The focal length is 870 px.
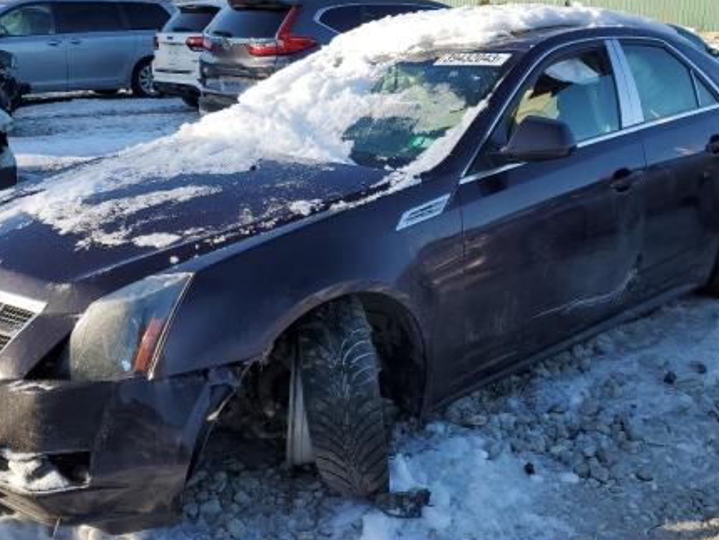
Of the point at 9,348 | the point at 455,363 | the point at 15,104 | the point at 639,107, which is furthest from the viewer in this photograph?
the point at 15,104

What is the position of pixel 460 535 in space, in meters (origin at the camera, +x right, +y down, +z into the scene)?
(0.32, 0.84, 2.78)

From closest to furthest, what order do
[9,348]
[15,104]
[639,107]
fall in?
[9,348], [639,107], [15,104]

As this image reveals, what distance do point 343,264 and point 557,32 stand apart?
1.76 m

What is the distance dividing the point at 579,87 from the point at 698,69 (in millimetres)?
1081

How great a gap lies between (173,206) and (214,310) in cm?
66

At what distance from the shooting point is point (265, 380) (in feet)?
9.50

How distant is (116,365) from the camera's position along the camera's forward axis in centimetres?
242

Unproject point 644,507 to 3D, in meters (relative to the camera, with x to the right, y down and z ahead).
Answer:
(0.97, 0.81, 2.98)

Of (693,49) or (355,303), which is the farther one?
(693,49)

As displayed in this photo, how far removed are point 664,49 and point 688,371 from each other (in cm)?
161

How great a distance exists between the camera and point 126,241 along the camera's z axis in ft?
9.01

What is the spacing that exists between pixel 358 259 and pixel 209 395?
652mm

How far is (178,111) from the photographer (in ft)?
42.2

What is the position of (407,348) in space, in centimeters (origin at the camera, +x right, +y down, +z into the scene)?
(17, 28, 309)

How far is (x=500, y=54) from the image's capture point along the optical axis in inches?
144

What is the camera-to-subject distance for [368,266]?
9.27 feet

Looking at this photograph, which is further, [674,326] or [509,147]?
[674,326]

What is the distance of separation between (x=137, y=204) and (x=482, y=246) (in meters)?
1.24

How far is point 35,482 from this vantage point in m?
2.44

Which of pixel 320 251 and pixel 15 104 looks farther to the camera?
pixel 15 104

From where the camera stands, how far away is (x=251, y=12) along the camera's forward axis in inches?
389

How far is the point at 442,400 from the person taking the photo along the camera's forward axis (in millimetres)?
3210
